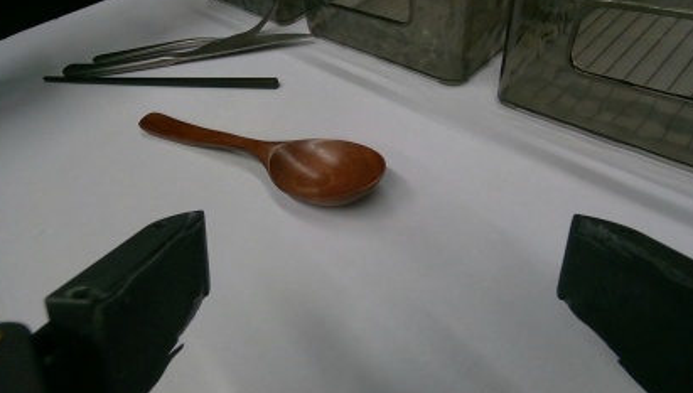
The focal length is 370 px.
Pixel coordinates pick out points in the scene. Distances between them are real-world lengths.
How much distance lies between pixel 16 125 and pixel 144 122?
13.4 cm

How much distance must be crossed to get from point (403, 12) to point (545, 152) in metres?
0.124

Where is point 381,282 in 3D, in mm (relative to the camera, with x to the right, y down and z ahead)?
(14, 34, 145)

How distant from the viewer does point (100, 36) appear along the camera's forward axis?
38.8 centimetres

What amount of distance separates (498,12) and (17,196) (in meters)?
0.317

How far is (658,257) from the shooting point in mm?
64

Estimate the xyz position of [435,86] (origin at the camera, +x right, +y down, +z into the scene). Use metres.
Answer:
(0.055, -0.067, 0.225)

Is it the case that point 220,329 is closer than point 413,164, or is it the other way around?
point 220,329

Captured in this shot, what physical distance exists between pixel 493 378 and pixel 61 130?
32.1cm

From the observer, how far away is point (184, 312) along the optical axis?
7.7 centimetres

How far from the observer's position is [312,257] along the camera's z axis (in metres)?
0.159

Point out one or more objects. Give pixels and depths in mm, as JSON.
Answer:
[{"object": "wooden spoon", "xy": [284, 159], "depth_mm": 187}]

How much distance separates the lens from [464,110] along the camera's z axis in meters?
0.205

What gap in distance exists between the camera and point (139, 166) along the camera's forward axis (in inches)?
8.89

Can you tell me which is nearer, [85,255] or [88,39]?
[85,255]

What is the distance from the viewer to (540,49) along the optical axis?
178mm

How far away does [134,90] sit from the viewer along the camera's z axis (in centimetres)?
29.4

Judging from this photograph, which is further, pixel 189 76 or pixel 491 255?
pixel 189 76
